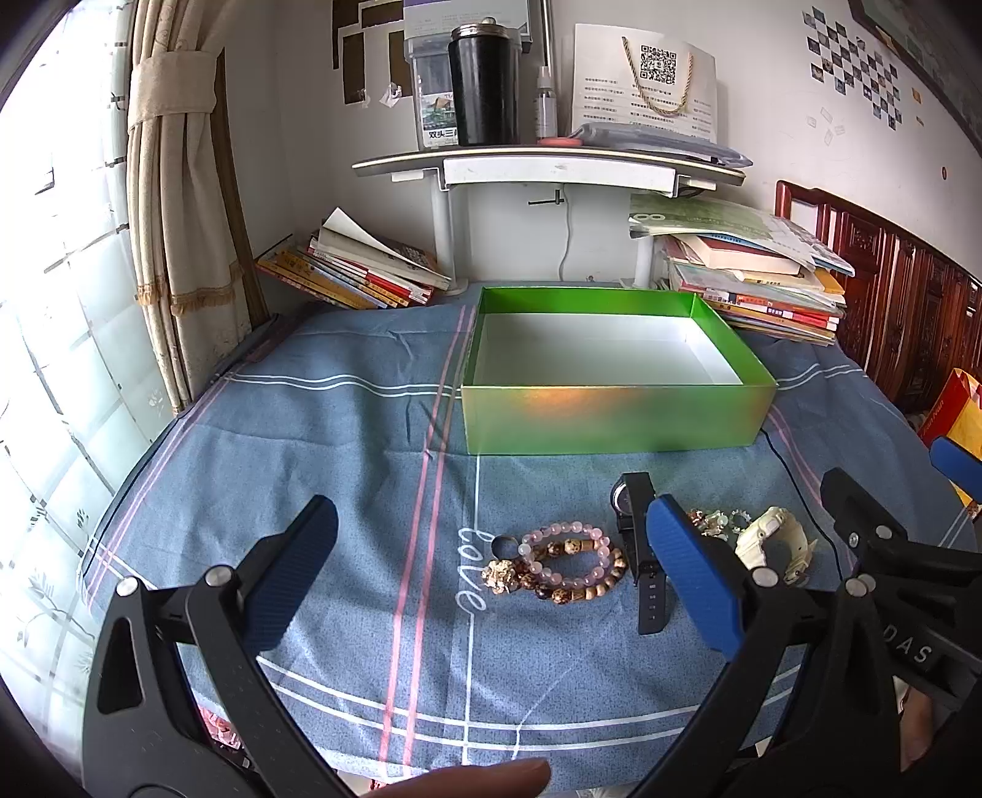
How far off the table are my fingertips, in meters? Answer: 0.13 m
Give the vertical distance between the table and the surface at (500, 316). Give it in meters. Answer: 0.04 m
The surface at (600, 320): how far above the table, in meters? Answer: 0.03 m
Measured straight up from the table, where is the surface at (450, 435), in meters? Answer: 0.00 m
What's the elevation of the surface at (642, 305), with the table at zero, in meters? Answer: 0.05 m
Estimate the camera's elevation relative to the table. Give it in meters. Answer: 0.23 m
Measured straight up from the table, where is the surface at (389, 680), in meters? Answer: 0.00 m
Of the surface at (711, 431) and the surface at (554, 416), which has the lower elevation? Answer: the surface at (711, 431)
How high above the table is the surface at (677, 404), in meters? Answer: 0.05 m
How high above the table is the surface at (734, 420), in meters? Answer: 0.04 m
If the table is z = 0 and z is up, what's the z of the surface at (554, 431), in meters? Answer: 0.03 m
